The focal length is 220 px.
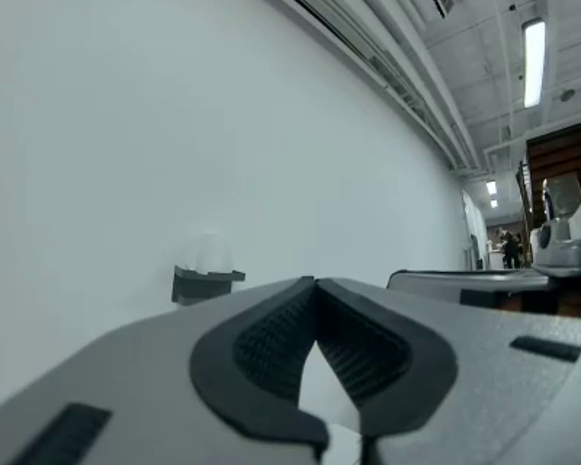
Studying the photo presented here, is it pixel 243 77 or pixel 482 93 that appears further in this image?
pixel 482 93

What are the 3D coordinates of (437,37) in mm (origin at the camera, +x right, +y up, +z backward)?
(1259, 1604, -1128)

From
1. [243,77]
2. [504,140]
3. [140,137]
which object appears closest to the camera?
[140,137]

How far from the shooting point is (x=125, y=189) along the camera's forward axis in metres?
0.51

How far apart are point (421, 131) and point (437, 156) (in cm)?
53.8

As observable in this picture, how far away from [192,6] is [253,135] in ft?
2.04

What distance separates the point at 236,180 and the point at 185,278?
13.20 inches

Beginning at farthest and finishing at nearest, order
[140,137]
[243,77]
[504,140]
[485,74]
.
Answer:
[504,140] > [485,74] > [243,77] > [140,137]

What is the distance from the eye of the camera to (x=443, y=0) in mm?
664

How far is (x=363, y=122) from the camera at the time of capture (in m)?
1.25

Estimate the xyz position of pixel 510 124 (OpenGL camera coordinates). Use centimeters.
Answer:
(283.0, 121.2, -176.8)

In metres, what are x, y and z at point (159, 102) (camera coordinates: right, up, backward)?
(-0.411, 0.366, -0.538)

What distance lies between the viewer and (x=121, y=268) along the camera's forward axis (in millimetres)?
503

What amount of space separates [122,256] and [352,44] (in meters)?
1.78

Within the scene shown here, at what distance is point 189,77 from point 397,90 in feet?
5.84

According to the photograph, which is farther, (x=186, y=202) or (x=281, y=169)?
(x=281, y=169)

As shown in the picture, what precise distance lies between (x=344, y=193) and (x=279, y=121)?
0.48 m

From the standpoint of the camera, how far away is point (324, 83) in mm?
1030

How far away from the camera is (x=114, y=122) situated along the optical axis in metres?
0.47

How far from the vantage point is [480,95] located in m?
1.59

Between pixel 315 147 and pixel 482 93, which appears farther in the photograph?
pixel 482 93

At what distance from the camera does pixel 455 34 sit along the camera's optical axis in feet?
3.40

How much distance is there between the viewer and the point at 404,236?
1472 mm
